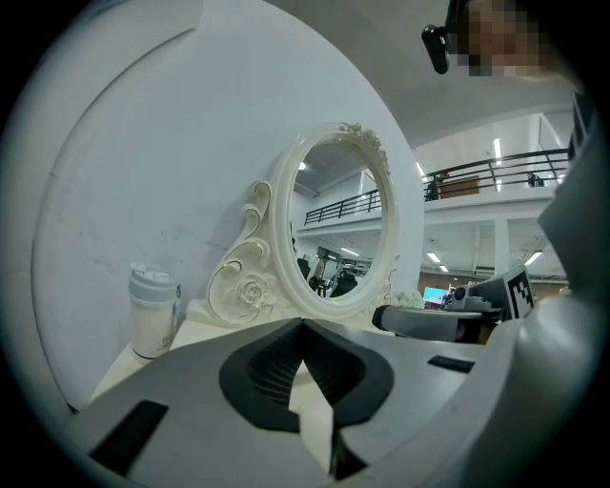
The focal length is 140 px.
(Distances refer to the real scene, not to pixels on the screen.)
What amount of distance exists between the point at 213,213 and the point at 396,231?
2.183 feet

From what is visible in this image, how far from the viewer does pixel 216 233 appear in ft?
0.990

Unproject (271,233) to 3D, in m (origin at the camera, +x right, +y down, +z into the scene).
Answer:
(-0.072, -0.021, 0.301)

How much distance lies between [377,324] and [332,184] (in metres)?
0.438

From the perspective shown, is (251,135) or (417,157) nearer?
(251,135)

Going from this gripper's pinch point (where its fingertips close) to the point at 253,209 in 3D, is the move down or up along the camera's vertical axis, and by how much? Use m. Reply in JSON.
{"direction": "up", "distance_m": 0.124}

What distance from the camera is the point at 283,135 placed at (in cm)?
37.4

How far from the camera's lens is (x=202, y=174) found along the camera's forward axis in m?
0.278

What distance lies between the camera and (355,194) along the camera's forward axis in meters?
0.520

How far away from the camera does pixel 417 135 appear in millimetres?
2908

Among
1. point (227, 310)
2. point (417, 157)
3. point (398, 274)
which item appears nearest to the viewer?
point (227, 310)

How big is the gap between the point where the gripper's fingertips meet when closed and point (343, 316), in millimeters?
359

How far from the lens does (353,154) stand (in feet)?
1.647

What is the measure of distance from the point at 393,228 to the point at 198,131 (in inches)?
29.79

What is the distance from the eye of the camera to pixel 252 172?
33.7 centimetres

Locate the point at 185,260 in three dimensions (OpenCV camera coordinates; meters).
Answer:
(-0.266, 0.038, 0.265)

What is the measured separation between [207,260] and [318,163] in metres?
0.418

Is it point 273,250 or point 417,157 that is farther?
point 417,157

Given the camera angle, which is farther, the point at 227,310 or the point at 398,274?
the point at 398,274

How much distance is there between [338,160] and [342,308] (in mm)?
497

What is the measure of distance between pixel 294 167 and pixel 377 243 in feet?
1.502

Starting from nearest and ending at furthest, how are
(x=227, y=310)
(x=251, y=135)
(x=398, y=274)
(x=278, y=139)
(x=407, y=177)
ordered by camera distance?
1. (x=227, y=310)
2. (x=251, y=135)
3. (x=278, y=139)
4. (x=398, y=274)
5. (x=407, y=177)

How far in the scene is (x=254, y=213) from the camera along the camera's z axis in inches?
11.18

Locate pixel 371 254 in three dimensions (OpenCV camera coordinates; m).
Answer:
(0.270, 0.046, 0.554)

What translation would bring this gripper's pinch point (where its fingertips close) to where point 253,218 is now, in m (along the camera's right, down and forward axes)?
(-0.116, -0.105, 0.177)

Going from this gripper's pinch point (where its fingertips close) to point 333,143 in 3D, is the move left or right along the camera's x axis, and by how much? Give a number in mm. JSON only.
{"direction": "right", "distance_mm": 88}

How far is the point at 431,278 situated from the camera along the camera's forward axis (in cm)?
566.5
